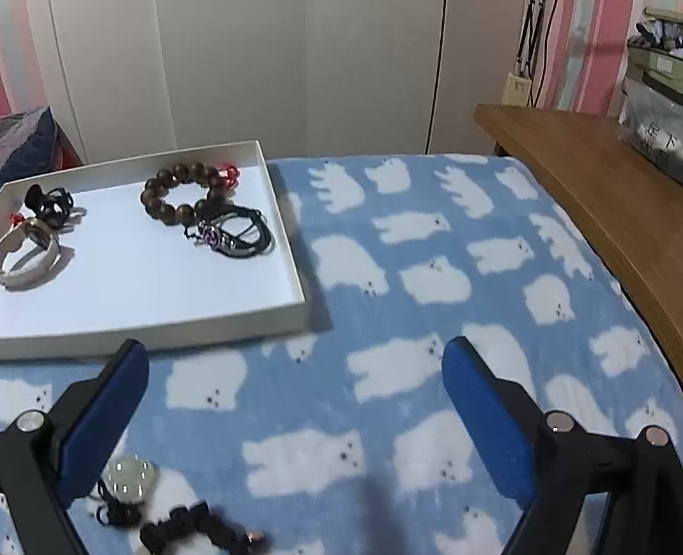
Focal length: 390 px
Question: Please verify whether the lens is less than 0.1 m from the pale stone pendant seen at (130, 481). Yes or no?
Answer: no

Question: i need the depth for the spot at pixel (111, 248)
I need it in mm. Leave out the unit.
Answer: 333

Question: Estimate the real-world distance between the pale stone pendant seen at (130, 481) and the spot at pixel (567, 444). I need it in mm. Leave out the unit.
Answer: 234

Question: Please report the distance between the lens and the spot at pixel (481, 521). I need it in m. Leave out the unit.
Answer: 0.204

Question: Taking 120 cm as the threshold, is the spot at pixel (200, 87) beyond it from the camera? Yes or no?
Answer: no

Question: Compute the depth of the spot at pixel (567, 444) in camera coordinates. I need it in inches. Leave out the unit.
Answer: 2.7

